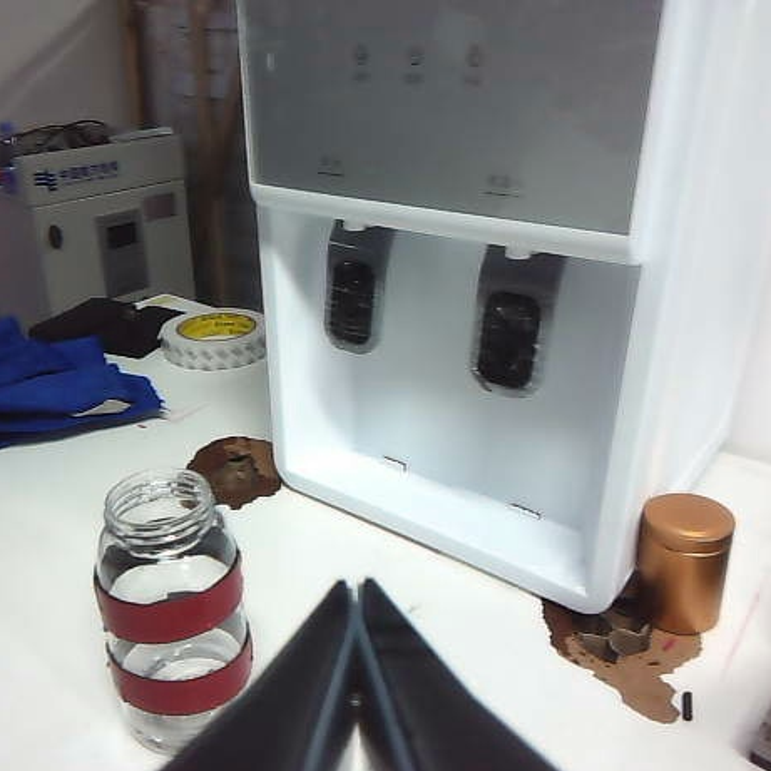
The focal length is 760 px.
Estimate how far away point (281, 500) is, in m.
0.52
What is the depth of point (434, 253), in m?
0.43
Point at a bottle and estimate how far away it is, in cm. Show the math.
Location: (169, 561)
Edge pixels: (104, 619), (240, 601)
Span in pixels = √((240 - 104)² + (619 - 601)²) = 137 px
Real span ≈ 5.6 cm
Depth = focal length × real span / span in pixels = 760 × 5.6 / 137 = 31.1 cm
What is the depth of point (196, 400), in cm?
66.7
